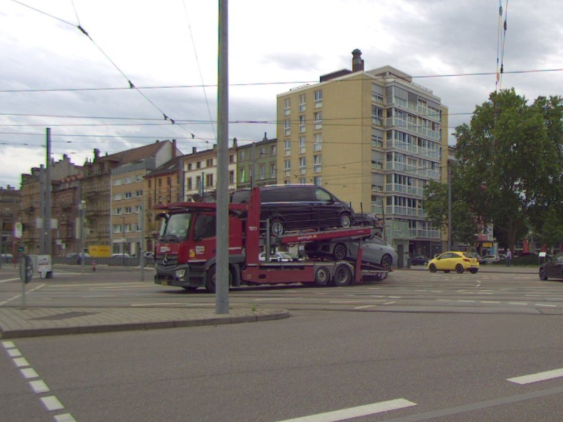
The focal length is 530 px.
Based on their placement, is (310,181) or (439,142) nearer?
(310,181)

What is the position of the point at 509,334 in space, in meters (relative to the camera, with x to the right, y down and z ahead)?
(3.54, 1.85, 7.73)

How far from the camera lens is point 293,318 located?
9665 millimetres

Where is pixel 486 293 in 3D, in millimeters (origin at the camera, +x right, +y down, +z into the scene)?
(5665, 2206, 13949)

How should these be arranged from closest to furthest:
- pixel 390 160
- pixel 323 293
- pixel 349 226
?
pixel 323 293
pixel 349 226
pixel 390 160

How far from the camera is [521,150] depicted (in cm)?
5438

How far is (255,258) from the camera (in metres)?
19.0

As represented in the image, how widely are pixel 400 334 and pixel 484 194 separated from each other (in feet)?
217

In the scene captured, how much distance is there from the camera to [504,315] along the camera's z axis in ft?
31.8

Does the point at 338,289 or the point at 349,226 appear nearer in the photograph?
the point at 338,289

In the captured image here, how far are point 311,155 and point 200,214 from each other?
169 ft

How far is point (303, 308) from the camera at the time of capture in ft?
35.4

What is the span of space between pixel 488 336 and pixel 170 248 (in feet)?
41.7

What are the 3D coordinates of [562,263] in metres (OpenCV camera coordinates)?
(13.14, 2.33, 23.05)

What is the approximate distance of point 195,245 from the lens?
58.8 feet

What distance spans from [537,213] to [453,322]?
54757mm

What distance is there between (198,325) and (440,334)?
12.9 ft

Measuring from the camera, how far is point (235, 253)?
18539mm

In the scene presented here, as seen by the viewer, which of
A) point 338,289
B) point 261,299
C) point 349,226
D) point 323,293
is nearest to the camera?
point 261,299

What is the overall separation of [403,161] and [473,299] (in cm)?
5716

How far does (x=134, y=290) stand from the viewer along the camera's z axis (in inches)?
646

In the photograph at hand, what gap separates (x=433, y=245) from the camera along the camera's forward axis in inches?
2952

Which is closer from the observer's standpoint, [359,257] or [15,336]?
[15,336]
